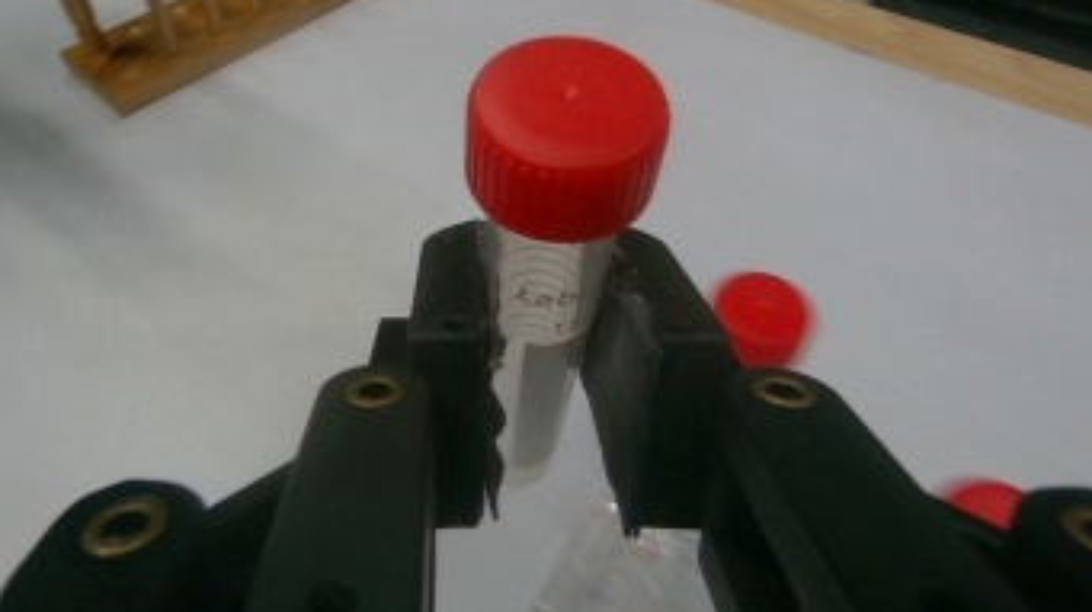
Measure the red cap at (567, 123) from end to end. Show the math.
Physical span: about 2.0 cm
Opposite edges: (562, 242), (571, 40)
Span in pixels = sqrt((571 - 562)^2 + (242 - 40)^2) = 202 px
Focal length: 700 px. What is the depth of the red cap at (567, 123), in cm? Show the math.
Depth = focal length * physical span / span in pixels = 700 * 2.0 / 202 = 6.9 cm
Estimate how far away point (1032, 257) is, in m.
0.314
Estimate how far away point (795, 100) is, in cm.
39.1
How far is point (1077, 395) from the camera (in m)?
0.268
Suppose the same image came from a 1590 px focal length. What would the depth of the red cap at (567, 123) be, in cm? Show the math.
Depth = focal length * physical span / span in pixels = 1590 * 2.0 / 202 = 15.7 cm
